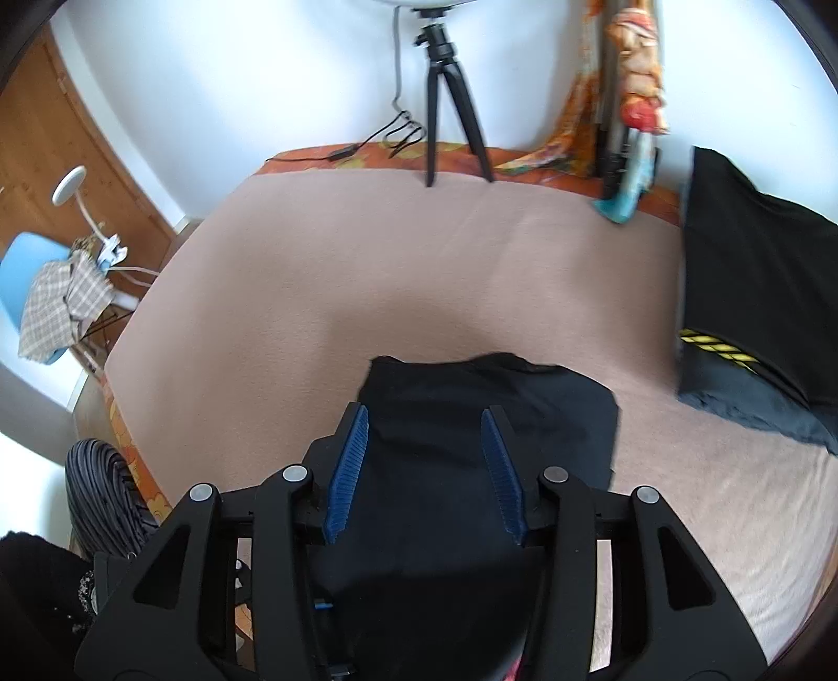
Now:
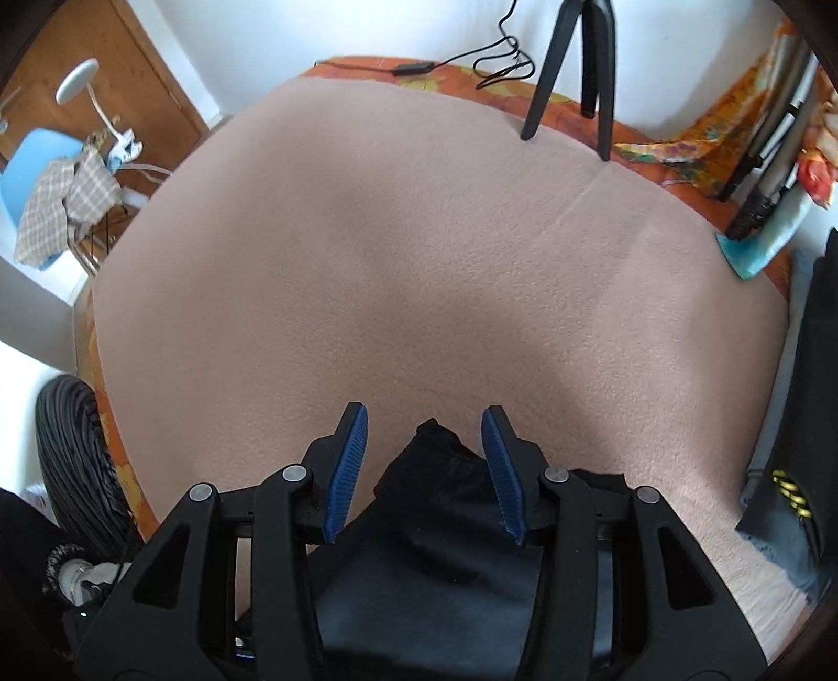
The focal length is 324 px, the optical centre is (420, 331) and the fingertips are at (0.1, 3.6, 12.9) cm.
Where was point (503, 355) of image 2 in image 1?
[430, 325]
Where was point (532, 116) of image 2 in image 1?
[429, 166]
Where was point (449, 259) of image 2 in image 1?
[384, 279]
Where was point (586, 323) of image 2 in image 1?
[486, 290]
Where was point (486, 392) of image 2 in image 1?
[424, 350]
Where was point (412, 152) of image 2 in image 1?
[351, 218]
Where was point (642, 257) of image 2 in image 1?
[524, 237]
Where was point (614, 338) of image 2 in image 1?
[510, 294]
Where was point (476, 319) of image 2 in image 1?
[409, 309]
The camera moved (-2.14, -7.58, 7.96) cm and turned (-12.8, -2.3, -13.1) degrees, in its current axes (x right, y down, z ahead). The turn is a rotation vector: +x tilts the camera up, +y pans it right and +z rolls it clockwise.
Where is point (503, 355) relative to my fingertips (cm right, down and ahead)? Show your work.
In image 1: (430, 325)
Lens distortion: small
Corrected for the turn = (430, 325) rotated by (12.8, 2.3, 13.1) degrees = (453, 256)
Disparity in y = 256 - 355 = -99 px
Pixels from centre = 256 - 331 = -75 px
Depth = (focal length * move down - pixels from centre * move ahead) / disparity = (324 * (-7.58) - (-75) * 7.96) / (-99) = (-2455.92 - (-597)) / (-99) = -1858.92 / (-99) = 18.8 cm
Right of the camera = (x - centre x) * depth / focal length = (503 - 420) * 18.8 / 324 = 4.8 cm
Down from the camera = (y - centre y) * depth / focal length = (355 - 331) * 18.8 / 324 = 1.4 cm
From the fingertips = (right, down, depth) - fingertips = (4.8, 1.4, 18.8) - (0.1, 3.6, 12.9) = (4.7, -2.2, 5.9) cm
Would closing now pinch that exact spot? no
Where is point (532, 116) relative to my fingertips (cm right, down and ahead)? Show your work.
In image 1: (429, 166)
Lens distortion: too large to triangulate
Depth ≈ 22.7 cm
Right of the camera ≈ 9.9 cm
Down from the camera ≈ -18.9 cm
From the fingertips = (right, down, depth) - fingertips = (9.9, -18.9, 22.7) - (0.1, 3.6, 12.9) = (9.8, -22.5, 9.8) cm
Would closing now pinch that exact spot? no
